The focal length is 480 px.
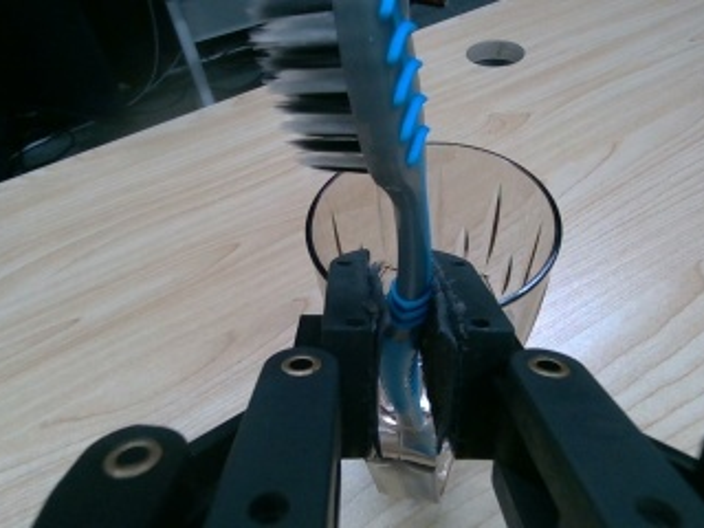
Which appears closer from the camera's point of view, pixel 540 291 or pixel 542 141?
pixel 540 291

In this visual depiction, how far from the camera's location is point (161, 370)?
0.239 meters

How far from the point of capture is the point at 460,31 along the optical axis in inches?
17.72

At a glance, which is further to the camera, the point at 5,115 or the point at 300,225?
the point at 5,115

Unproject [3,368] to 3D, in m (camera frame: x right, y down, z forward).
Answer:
(-0.185, 0.055, 0.250)

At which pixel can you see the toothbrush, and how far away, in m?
[394, 166], 0.074 m

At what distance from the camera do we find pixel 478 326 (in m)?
0.080

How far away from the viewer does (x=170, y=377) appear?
0.236 m

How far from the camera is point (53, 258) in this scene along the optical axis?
302 millimetres

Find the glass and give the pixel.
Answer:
(498, 232)

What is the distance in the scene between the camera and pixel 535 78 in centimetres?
38.4

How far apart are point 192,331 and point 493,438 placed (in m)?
0.205

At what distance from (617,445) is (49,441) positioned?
24.6 cm

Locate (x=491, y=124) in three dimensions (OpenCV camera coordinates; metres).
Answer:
(0.102, -0.102, 0.348)

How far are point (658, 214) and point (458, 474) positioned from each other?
19.3 centimetres

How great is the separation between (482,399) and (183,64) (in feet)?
6.584

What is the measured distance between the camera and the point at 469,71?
400 mm

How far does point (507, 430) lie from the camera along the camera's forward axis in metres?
0.074

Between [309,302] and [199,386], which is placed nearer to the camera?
[199,386]
